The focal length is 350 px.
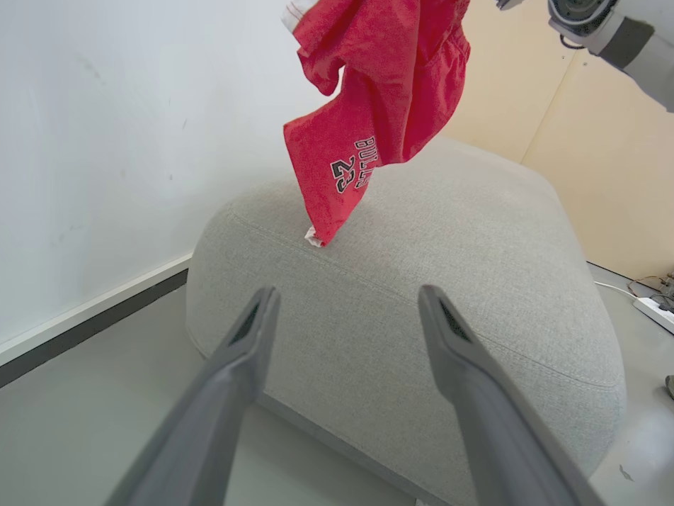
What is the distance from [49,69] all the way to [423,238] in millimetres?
500

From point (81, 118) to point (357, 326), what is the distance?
1.509 ft

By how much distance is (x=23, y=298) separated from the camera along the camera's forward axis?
0.482m

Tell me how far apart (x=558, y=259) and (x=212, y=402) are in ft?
1.766

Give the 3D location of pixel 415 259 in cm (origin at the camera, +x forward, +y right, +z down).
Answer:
(41.1, 9.4, 0.9)

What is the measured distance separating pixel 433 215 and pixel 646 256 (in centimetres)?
153.1

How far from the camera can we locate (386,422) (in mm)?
401

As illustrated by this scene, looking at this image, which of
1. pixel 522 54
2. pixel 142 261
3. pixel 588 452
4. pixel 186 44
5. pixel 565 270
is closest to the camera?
pixel 588 452

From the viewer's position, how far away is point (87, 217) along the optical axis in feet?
1.726

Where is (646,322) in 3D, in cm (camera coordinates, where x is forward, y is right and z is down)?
(119.7, 113.3, 25.4)

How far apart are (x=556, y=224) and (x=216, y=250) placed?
57.3cm

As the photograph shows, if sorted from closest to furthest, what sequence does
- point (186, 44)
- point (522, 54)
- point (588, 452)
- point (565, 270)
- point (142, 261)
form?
point (588, 452) < point (565, 270) < point (186, 44) < point (142, 261) < point (522, 54)

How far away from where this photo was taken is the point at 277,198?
18.45 inches

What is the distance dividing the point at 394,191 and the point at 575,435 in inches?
15.14

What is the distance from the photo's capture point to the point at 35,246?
0.472 meters

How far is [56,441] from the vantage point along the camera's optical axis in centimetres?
45.1

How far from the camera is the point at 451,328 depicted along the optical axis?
9.2 cm

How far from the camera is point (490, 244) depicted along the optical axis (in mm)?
463

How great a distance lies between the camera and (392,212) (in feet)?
1.586

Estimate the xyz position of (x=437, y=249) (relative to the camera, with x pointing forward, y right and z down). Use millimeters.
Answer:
(431, 126, -4)

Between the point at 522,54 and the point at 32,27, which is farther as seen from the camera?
the point at 522,54

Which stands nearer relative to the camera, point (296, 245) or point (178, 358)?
point (296, 245)

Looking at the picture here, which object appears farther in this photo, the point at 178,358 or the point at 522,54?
the point at 522,54
